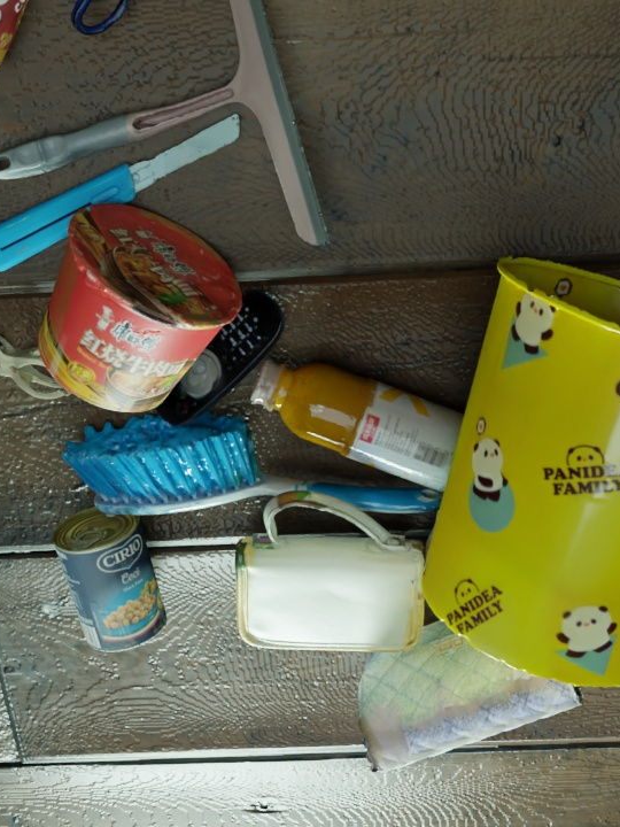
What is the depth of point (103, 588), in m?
0.896
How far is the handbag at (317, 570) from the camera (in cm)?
90.9
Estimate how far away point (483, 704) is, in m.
0.898
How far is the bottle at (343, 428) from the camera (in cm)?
86.4
